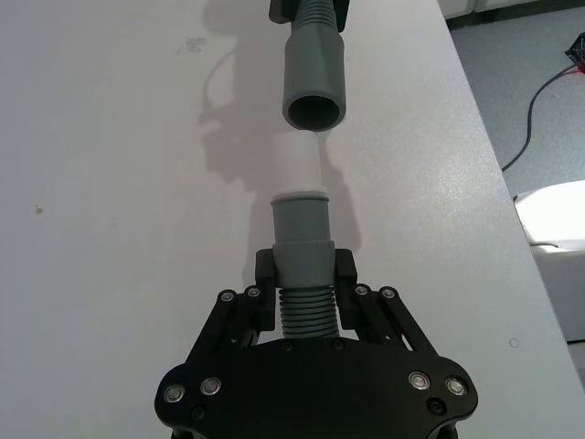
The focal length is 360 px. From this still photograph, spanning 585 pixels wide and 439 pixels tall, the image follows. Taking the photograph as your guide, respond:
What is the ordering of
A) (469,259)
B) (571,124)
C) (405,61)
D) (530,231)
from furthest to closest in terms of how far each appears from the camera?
(571,124) → (530,231) → (405,61) → (469,259)

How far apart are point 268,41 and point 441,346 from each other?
0.835ft

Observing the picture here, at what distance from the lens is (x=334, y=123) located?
16.4 centimetres

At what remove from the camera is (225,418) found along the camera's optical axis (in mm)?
94

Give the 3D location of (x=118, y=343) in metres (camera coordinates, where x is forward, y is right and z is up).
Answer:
(0.220, -0.107, -0.075)

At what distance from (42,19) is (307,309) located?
0.382 metres

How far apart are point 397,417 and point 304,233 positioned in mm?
84

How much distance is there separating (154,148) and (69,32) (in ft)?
0.550

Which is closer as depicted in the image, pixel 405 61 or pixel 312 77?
pixel 312 77

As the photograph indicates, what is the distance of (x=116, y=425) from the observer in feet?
0.661

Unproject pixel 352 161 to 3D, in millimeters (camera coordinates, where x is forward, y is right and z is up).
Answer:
(242, 41, 40)

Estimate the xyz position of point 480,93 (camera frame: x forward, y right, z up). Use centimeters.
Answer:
(108.9, 57.6, 38.8)

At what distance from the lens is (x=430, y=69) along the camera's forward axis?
0.261 m

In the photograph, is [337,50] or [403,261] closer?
[337,50]

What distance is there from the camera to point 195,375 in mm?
106

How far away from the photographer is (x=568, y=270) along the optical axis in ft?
1.865

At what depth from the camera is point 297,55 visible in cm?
15.8

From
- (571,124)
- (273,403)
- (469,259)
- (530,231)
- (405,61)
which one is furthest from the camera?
(571,124)

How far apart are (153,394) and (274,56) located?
0.827ft

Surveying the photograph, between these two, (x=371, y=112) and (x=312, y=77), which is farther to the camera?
(x=371, y=112)

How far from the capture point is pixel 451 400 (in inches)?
3.85

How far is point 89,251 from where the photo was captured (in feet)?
0.806

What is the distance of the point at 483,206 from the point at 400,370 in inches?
6.03
